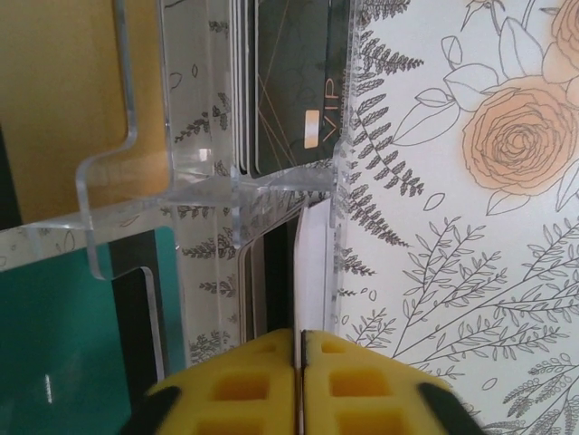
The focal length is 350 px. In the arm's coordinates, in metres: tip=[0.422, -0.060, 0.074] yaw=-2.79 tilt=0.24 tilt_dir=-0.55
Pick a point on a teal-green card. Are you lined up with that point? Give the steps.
Teal-green card: pixel (54, 344)
Spot straight below the gripper: (314, 280)
Error right in the picture ≈ -0.051 m
Error up in the picture ≈ 0.012 m (as if seen from straight overhead; perspective puts the point's pixel below the landing spot)
Picture right, in the arm's axes = (cos(yaw), sin(yaw)) = (cos(-2.79), sin(-2.79)) = (-0.939, -0.344)
Picture up, in the arm's axes = (-sin(yaw), cos(yaw)) = (0.344, -0.939)
Move = error right · picture right + error up · picture up = -0.051 · (-0.939, -0.344) + 0.012 · (0.344, -0.939) = (0.052, 0.006) m
New position = tip + move = (0.422, -0.060) + (0.052, 0.006) = (0.474, -0.054) m
Length of the move = √(0.052² + 0.006²) = 0.052 m
Lined up (within 0.02 m)? 0.052 ≥ 0.02, so no
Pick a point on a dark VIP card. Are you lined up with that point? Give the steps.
Dark VIP card: pixel (298, 91)
Spot straight below the gripper: (314, 280)
Error right in the picture ≈ -0.002 m
Error up in the picture ≈ 0.066 m
Picture right, in the arm's axes = (cos(yaw), sin(yaw)) = (cos(-2.79), sin(-2.79)) = (-0.939, -0.344)
Picture up, in the arm's axes = (-sin(yaw), cos(yaw)) = (0.344, -0.939)
Move = error right · picture right + error up · picture up = -0.002 · (-0.939, -0.344) + 0.066 · (0.344, -0.939) = (0.025, -0.061) m
New position = tip + move = (0.422, -0.060) + (0.025, -0.061) = (0.447, -0.121) m
Length of the move = √(0.025² + (-0.061)²) = 0.066 m
Lined up (within 0.02 m)? 0.066 ≥ 0.02, so no
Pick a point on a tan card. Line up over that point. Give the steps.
Tan card: pixel (54, 91)
Spot straight below the gripper: (314, 280)
Error right in the picture ≈ -0.043 m
Error up in the picture ≈ 0.065 m
Picture right, in the arm's axes = (cos(yaw), sin(yaw)) = (cos(-2.79), sin(-2.79)) = (-0.939, -0.344)
Picture up, in the arm's axes = (-sin(yaw), cos(yaw)) = (0.344, -0.939)
Move = error right · picture right + error up · picture up = -0.043 · (-0.939, -0.344) + 0.065 · (0.344, -0.939) = (0.063, -0.046) m
New position = tip + move = (0.422, -0.060) + (0.063, -0.046) = (0.485, -0.106) m
Length of the move = √(0.063² + (-0.046)²) = 0.078 m
Lined up before moving (within 0.02 m)? 0.078 ≥ 0.02, so no
